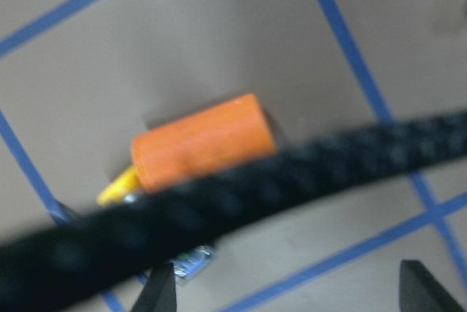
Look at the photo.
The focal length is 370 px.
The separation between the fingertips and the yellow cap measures 11.8 centimetres.
